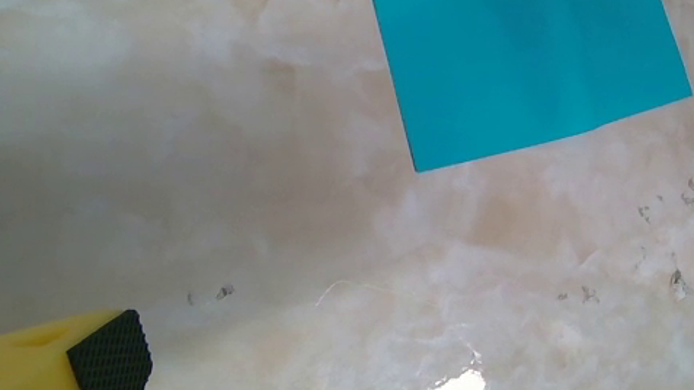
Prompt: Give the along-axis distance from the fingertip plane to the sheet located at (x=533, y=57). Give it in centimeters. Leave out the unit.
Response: 17.9

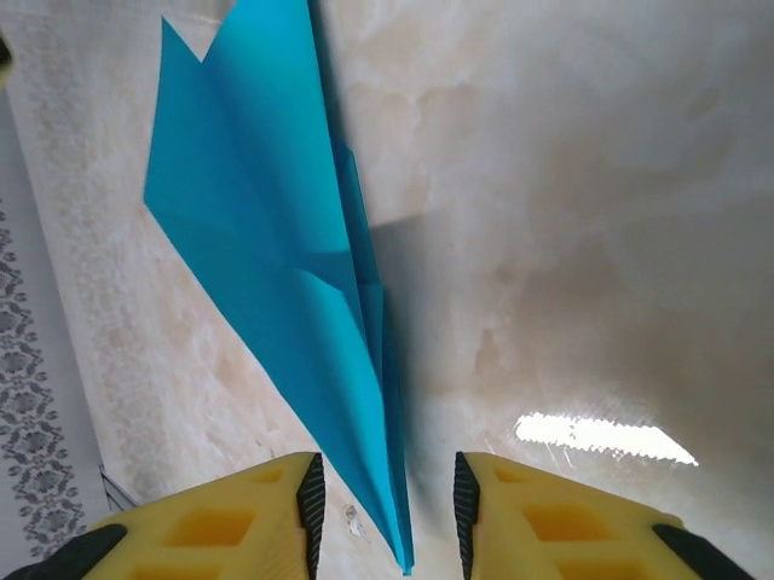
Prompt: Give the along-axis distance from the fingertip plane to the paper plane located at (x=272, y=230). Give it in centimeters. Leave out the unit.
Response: 8.7

